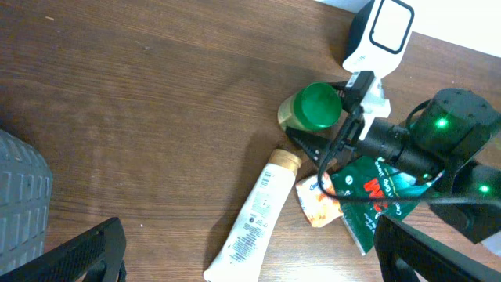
Are your fingers closer to the tan cap or the grey perforated basket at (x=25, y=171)?
The grey perforated basket
